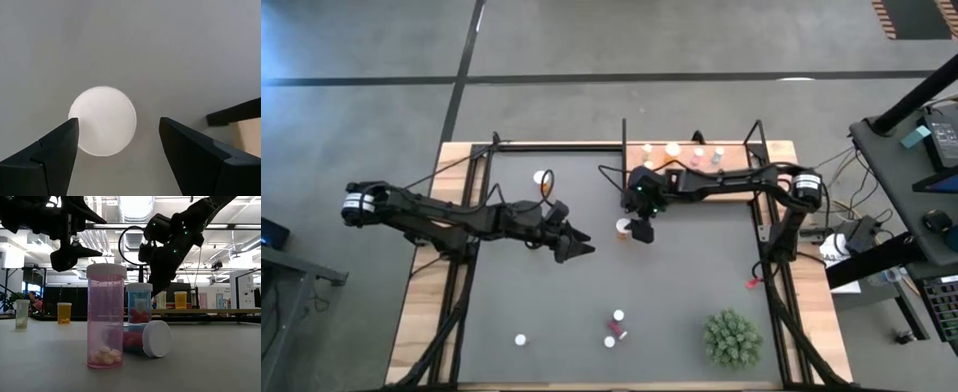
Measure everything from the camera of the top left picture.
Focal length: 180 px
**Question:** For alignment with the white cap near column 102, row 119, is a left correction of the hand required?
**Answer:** Yes.

